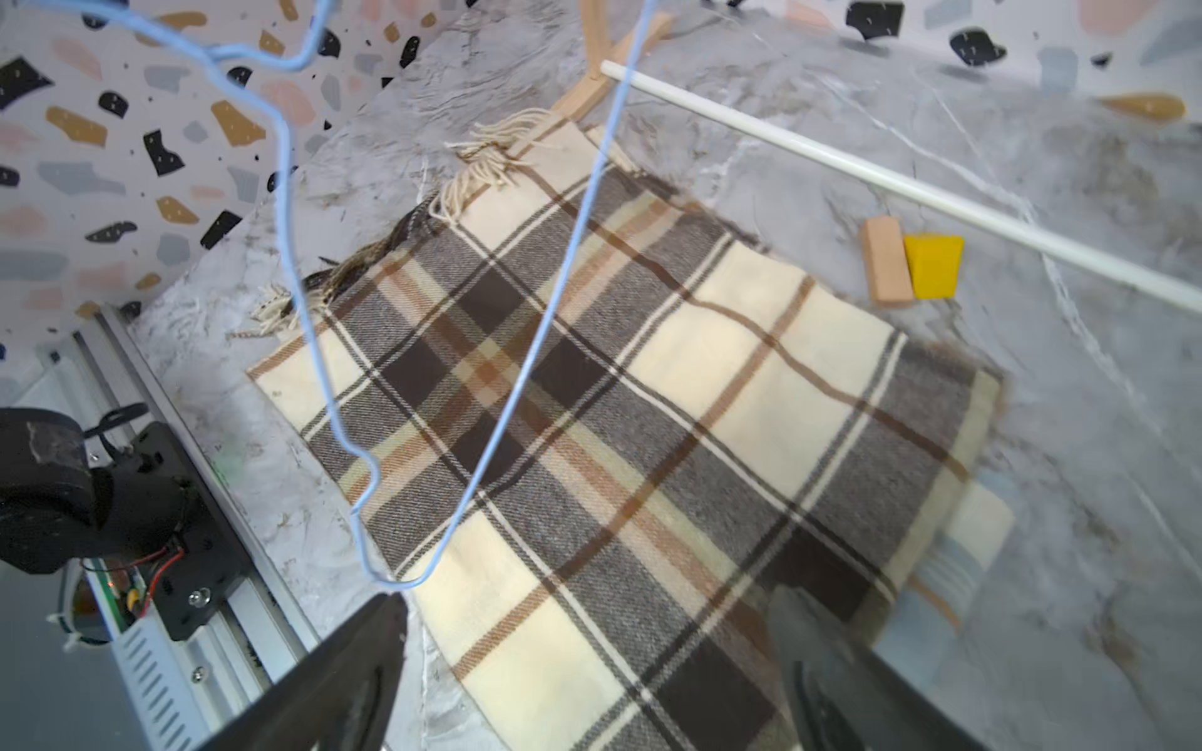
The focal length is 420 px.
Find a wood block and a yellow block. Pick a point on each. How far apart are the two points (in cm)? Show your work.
Wood block: pixel (886, 267), depth ≈ 32.5 cm
Yellow block: pixel (933, 251), depth ≈ 31.4 cm
Offset in the image plane ≈ 2.8 cm
Depth offset = 32.5 - 31.4 = 1.1 cm
Straight-line distance = √(offset in the image plane² + depth offset²) = √(2.8² + 1.1²) = 3.0 cm
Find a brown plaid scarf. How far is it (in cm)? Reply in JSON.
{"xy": [740, 444], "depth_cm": 28.1}
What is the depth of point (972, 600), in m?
0.239
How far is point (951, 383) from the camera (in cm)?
27.8
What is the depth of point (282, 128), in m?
0.540
